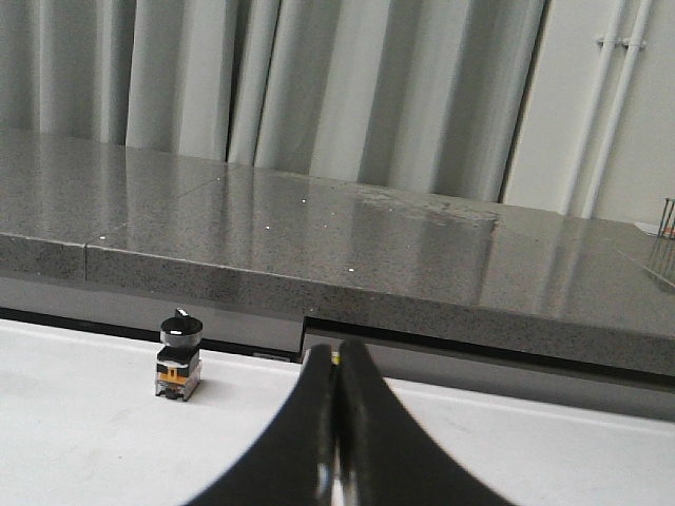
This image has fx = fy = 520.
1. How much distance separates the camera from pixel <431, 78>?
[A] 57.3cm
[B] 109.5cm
[B] 109.5cm
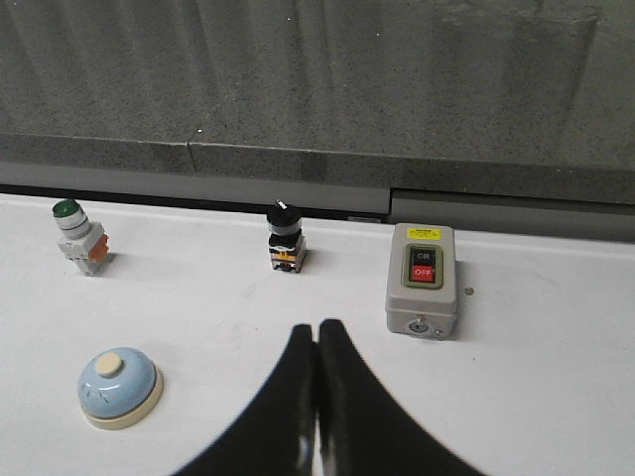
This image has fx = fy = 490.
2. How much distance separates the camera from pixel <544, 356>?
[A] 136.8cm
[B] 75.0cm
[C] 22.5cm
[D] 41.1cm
[D] 41.1cm
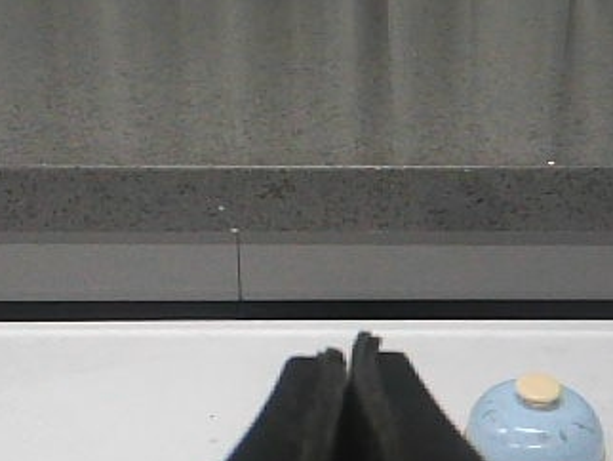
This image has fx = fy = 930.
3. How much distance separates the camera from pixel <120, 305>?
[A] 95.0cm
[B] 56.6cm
[B] 56.6cm
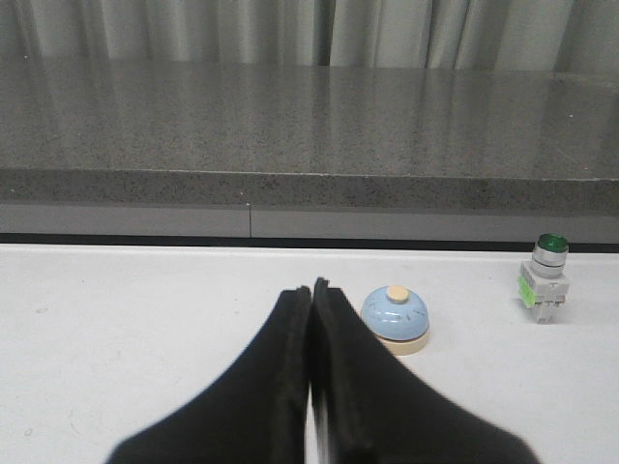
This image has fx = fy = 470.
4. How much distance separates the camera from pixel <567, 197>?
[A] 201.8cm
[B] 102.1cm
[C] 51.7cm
[C] 51.7cm
